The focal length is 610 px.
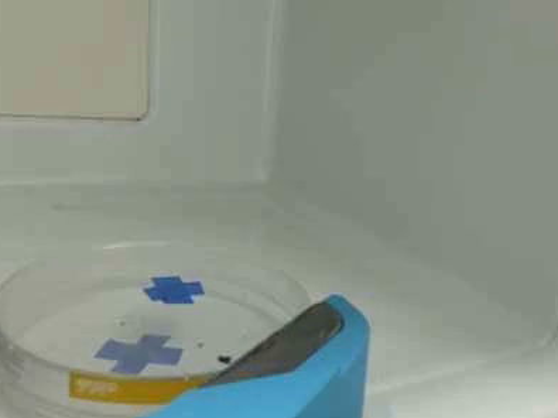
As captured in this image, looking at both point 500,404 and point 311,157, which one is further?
point 311,157

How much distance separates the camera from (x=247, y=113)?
38.0 cm

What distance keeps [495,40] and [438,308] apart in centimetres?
10.5

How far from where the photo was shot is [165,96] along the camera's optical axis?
0.360 m

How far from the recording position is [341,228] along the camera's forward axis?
0.316m

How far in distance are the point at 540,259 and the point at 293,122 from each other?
0.611ft

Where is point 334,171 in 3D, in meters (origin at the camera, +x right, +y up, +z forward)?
(0.030, 0.020, 0.333)

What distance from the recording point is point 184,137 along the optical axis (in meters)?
0.369

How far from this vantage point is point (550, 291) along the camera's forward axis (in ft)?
0.699

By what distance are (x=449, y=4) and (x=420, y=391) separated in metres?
0.161

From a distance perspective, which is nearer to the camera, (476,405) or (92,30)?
(476,405)

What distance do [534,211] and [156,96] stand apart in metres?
0.222

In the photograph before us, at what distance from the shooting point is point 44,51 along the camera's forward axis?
0.330 meters

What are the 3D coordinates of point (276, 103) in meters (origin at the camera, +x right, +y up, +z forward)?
(-0.001, 0.064, 0.382)

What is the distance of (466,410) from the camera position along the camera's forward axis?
6.82 inches

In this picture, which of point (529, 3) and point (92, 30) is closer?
point (529, 3)

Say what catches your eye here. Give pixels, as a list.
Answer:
- clear round petri dish [27,366]

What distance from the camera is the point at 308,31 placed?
0.352 meters
